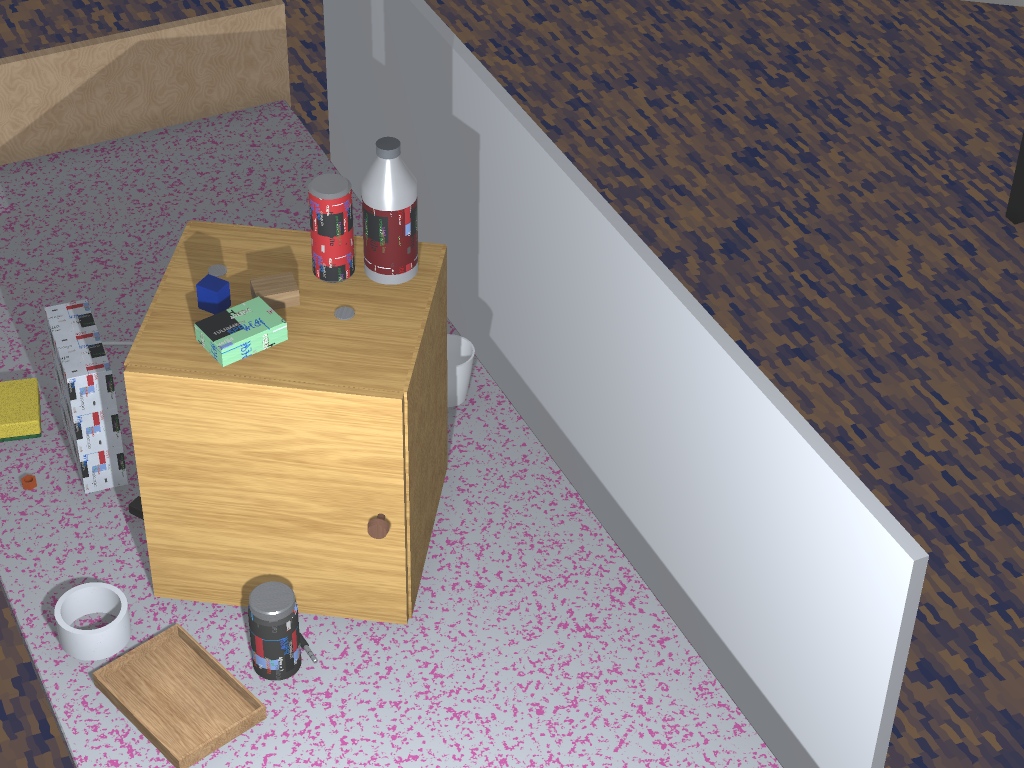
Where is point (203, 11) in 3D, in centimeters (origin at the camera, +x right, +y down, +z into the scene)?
(-80.0, -96.6, 517.0)

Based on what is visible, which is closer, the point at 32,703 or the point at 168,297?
the point at 168,297

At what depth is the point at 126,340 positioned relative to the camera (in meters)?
3.01

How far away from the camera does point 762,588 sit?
99.57 inches

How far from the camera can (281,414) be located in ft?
7.76

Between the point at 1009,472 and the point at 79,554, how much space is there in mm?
1950

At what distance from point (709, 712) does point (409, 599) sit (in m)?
0.41

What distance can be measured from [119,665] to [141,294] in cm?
78.5

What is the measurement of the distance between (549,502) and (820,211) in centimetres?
196.4

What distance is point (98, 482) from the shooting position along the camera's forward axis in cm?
274.6

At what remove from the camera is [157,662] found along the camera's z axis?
8.240ft

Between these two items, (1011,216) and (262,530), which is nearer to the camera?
(262,530)

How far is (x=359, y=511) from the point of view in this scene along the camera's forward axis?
8.041ft

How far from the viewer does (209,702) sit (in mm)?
2462

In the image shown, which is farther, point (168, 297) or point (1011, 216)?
point (1011, 216)

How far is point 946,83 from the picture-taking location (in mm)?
4962

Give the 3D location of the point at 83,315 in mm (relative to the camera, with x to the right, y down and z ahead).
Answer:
(-585, -94, 2723)
